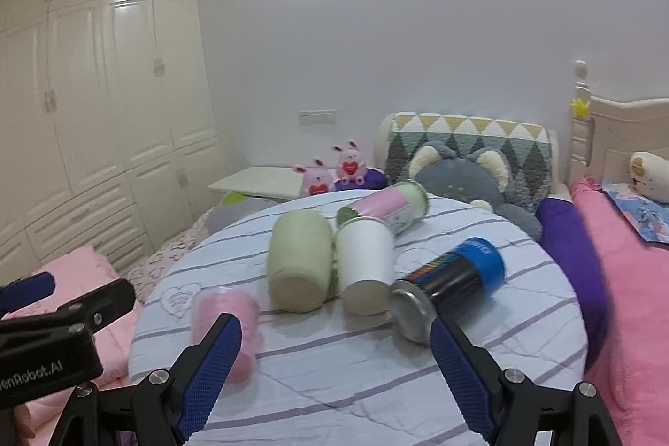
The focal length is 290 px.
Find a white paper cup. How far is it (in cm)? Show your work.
Position in the image: (364, 244)
Edge pixels: (364, 217), (366, 314)
Size in the image = sqrt((366 - 364)**2 + (314 - 217)**2) = 97 px
True size ~ 10.6 cm
Depth = focal length * true size / size in the image = 290 * 10.6 / 97 = 31.7 cm
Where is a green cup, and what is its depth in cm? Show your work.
Position in the image: (298, 261)
Edge pixels: (267, 258), (331, 262)
Size in the image = sqrt((331 - 267)**2 + (262 - 258)**2) = 64 px
True size ~ 6.9 cm
Depth = focal length * true size / size in the image = 290 * 6.9 / 64 = 31.3 cm
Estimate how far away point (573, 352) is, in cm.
19.1
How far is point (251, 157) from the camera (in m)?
1.912
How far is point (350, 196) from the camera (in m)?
0.565
